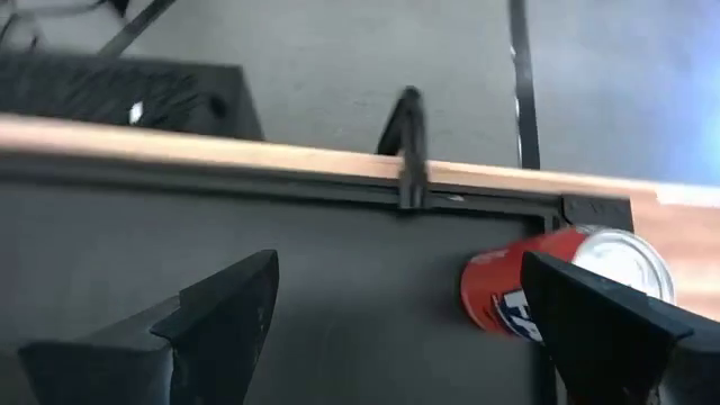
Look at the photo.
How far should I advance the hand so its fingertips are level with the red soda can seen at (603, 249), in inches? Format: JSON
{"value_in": 2.3}
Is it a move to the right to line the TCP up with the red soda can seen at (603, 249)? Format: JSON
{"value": true}
